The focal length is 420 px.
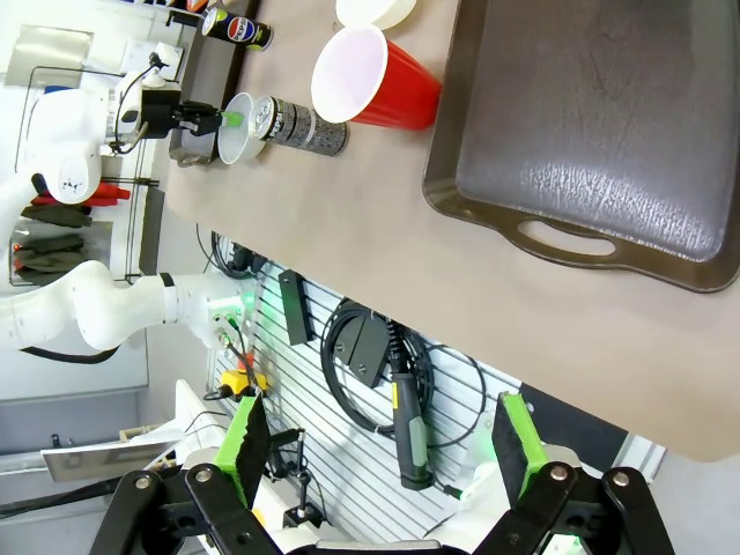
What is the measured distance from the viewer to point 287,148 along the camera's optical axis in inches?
23.18

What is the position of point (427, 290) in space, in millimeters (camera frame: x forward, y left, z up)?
(426, -52, -4)

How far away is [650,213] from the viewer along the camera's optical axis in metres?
0.267

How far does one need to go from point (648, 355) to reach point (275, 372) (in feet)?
2.509

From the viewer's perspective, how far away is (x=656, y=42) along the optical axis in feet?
0.794

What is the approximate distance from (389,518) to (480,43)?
2.389 ft

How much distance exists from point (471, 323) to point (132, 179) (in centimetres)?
422.7

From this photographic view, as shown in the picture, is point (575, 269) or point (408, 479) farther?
point (408, 479)

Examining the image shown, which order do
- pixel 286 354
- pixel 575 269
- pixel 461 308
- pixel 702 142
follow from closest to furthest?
pixel 702 142
pixel 575 269
pixel 461 308
pixel 286 354

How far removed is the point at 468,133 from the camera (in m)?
0.376

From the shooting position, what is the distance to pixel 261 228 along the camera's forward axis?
642mm

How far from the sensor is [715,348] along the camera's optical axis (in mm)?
237

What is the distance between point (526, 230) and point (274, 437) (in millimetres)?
541

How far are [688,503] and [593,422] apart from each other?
78.9 centimetres

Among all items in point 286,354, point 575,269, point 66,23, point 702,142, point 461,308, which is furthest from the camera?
point 66,23

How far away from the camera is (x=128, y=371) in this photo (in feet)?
13.328

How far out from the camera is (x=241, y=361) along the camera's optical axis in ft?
2.925

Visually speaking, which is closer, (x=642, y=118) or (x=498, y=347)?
(x=642, y=118)

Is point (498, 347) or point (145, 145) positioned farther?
point (145, 145)

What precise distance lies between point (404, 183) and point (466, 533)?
36.0 centimetres

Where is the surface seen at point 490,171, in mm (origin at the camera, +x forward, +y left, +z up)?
(364, -105, 105)

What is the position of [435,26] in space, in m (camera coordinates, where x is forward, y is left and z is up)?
(0.396, -0.065, 0.285)

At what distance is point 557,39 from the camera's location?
0.302 metres
